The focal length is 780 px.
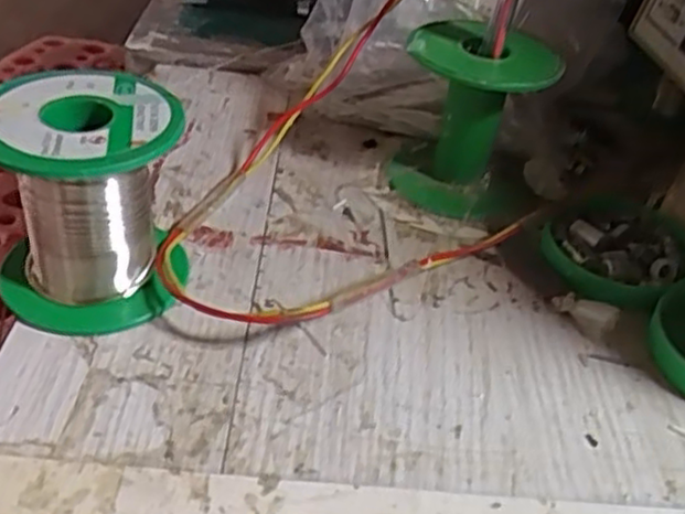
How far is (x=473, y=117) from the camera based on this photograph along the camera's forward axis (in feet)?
1.150

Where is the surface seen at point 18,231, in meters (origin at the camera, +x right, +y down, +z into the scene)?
(-0.312, -0.025, 0.762)

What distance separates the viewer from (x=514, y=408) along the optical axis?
0.274 metres

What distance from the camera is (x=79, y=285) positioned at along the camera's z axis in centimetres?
28.5

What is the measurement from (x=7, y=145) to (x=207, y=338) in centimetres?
9.3

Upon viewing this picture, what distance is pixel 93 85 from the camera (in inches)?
11.03

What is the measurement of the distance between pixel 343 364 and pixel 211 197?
0.361 feet

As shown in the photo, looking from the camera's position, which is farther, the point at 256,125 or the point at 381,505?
the point at 256,125

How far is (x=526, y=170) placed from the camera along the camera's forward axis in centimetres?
37.6

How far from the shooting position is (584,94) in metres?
0.450

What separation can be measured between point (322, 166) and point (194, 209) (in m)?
0.074

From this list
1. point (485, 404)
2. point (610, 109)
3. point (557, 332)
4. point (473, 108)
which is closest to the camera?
point (485, 404)

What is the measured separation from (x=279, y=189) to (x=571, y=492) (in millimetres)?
190

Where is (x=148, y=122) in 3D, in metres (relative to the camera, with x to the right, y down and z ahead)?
(-0.065, -0.045, 0.262)

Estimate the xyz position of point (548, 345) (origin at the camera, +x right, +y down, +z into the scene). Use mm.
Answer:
(80, 34, 299)

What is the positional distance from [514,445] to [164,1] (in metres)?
0.382

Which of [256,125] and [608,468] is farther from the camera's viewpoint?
[256,125]

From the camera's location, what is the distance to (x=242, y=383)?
0.887 feet

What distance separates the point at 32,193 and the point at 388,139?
0.199 meters

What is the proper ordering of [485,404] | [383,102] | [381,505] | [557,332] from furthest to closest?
[383,102] > [557,332] > [485,404] > [381,505]

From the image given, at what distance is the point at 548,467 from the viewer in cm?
25.2

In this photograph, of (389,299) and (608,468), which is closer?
(608,468)

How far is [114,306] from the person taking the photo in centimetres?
29.1
